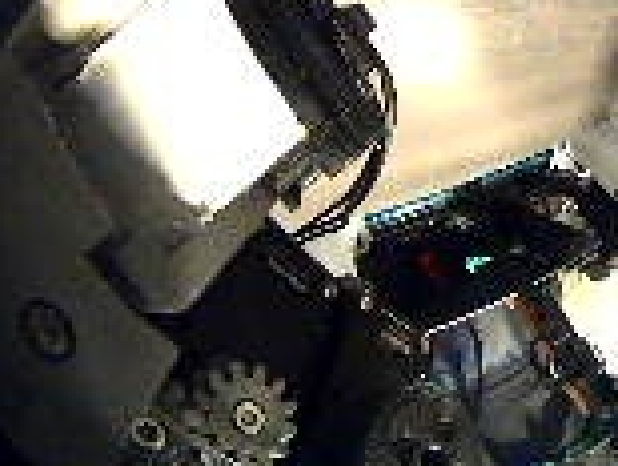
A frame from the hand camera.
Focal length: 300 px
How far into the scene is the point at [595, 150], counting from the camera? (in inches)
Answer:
11.6 in.
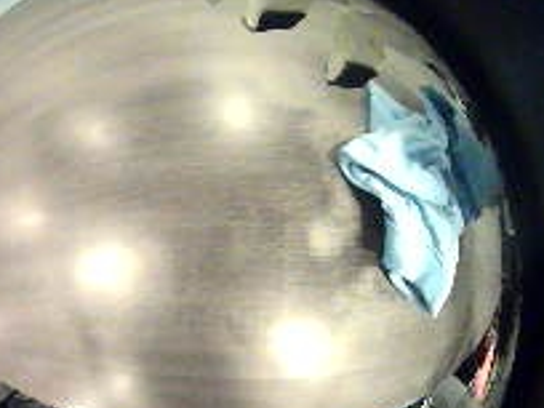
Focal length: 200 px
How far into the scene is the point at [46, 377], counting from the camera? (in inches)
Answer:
2.3 in.
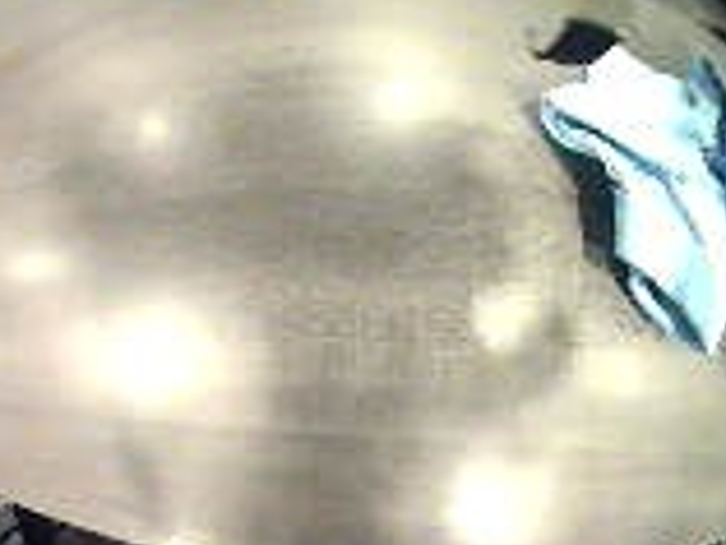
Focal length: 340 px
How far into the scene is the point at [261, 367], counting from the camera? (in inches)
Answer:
6.9 in.
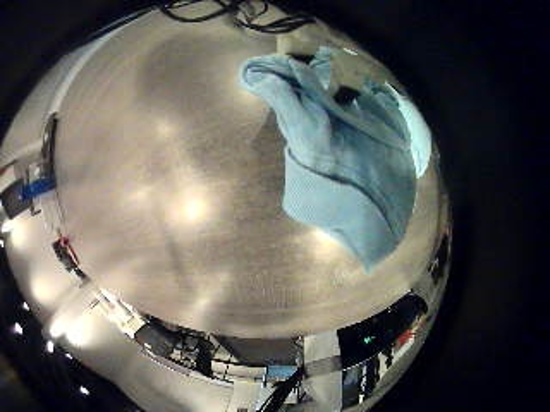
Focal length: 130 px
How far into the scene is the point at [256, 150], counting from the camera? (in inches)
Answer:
3.4 in.
